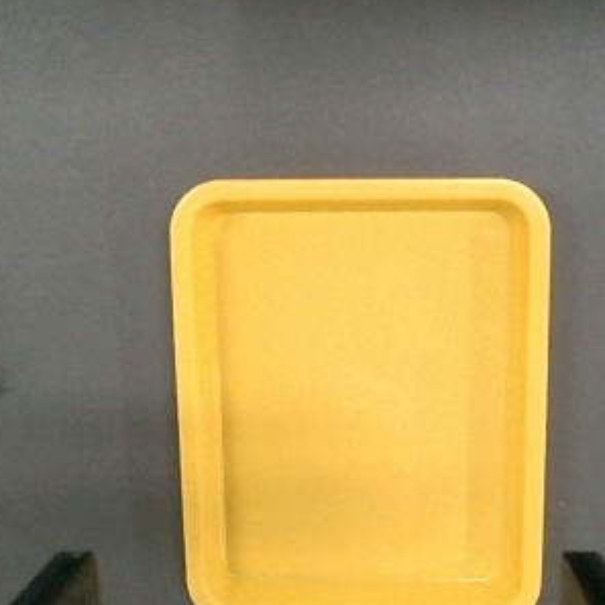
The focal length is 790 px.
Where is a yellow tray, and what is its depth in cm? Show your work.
Position in the image: (363, 318)
Edges: (178, 403), (544, 403)
Apparent span = 544 - 178 = 366 px
Real span ≈ 26.5 cm
Depth = focal length · real span / apparent span = 790 · 26.5 / 366 = 57.2 cm
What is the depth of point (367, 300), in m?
0.584
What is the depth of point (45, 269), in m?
0.594
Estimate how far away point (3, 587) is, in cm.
63.3
